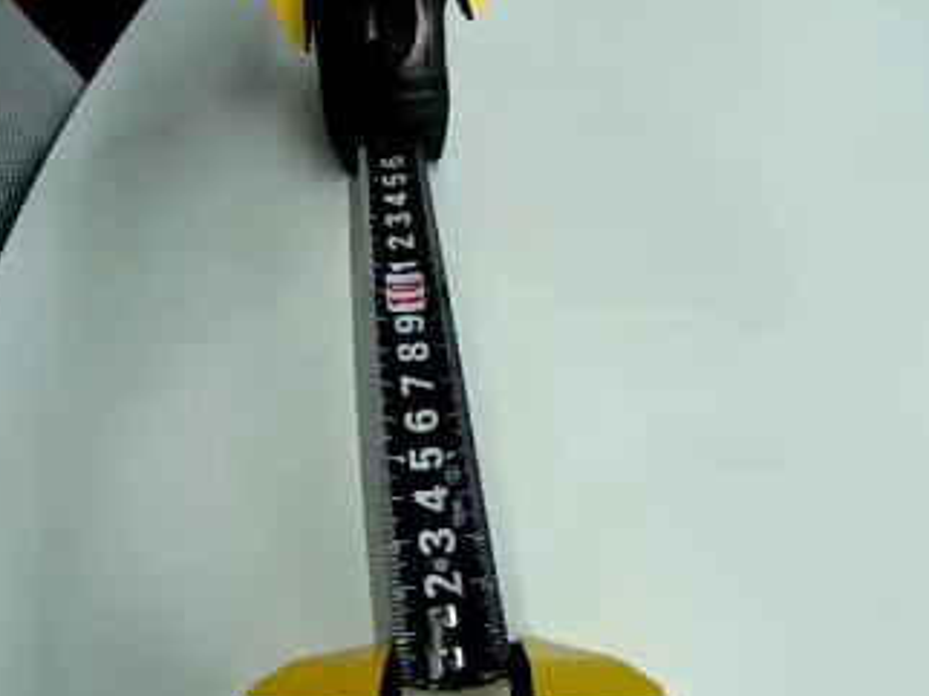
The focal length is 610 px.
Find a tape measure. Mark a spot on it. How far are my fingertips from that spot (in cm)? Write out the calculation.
Where the fingertips would meet: at (458, 639), depth ≈ 12.5 cm
Tape measure: at (445, 602), depth ≈ 11.8 cm
Ahead = object depth - fingertip depth = 11.8 - 12.5 = -0.7 cm
Right of the fingertips ≈ -0.3 cm
Down from the fingertips ≈ -1.3 cm
Straight-line distance = √(ahead² + right² + down²) = √((-0.7)² + (-0.3)² + (-1.3)²) = 1.5 cm
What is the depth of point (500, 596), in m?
0.120
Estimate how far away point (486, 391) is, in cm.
16.2
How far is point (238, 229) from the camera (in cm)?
20.1
